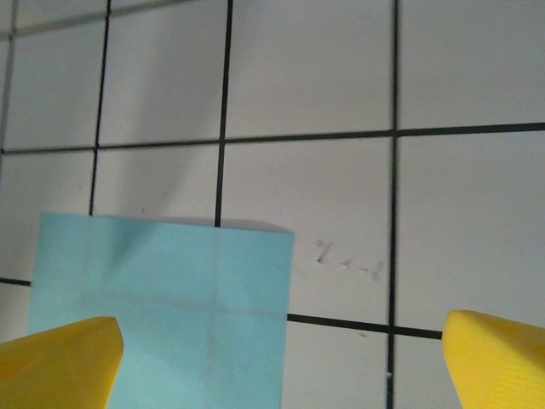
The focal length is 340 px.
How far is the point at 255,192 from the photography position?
0.197 metres

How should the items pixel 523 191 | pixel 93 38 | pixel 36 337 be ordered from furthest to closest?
pixel 93 38, pixel 523 191, pixel 36 337

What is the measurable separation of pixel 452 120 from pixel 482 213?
48 mm

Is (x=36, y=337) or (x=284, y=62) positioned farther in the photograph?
(x=284, y=62)

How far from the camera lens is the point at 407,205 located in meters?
0.170

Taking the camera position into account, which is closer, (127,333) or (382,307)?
(382,307)

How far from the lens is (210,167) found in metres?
0.207

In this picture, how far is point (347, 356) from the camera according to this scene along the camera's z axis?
173 mm

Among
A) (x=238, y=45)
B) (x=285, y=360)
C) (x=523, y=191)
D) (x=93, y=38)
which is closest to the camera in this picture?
(x=523, y=191)

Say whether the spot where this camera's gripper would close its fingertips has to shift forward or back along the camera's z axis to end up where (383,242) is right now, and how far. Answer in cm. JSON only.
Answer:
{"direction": "forward", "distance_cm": 7.9}

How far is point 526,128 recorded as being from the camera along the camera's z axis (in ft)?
0.514

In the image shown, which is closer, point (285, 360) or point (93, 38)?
point (285, 360)

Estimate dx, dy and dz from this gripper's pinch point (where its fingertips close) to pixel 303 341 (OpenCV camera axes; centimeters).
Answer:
(1.5, 3.7, 8.8)

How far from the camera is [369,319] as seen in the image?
0.171 metres

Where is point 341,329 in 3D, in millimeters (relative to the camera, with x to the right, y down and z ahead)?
(36, 63, 175)

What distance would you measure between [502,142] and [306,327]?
0.134 m

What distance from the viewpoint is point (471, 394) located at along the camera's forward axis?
0.081m

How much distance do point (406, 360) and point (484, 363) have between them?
99 millimetres

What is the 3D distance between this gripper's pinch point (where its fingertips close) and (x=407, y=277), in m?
0.099

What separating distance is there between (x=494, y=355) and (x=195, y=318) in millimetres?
164

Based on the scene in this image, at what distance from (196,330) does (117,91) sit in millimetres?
172

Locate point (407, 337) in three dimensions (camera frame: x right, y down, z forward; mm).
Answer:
(67, 64, 165)

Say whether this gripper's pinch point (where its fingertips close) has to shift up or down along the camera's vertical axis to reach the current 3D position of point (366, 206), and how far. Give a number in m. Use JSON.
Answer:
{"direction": "up", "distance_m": 0.035}

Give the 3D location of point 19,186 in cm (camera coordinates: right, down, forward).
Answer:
(-19.7, -1.7, 25.9)

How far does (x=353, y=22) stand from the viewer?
0.187 metres

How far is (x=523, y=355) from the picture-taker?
0.213 ft

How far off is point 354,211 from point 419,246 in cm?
3.6
